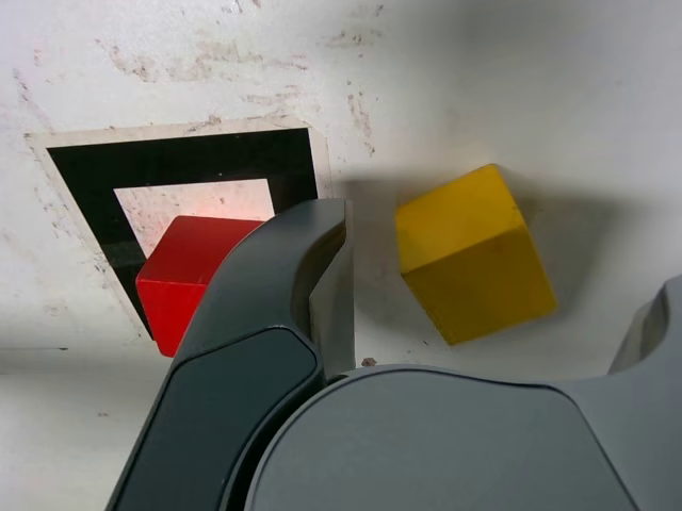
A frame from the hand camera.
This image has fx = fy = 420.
How about the yellow cube at (472, 268), does it exceed 2 cm across? Yes
What size is the yellow cube at (472, 268) along its longest edge? I need it in centimeters. I make the yellow cube at (472, 268) about 5.5 cm.
camera to the yellow cube at (472, 268) distance pls
I need it in centimeters. Somewhere near 13.1 cm.
Distance, the red cube at (172, 282) to the yellow cube at (472, 268)? I need it in centimeters. About 9.9 cm, straight-line.
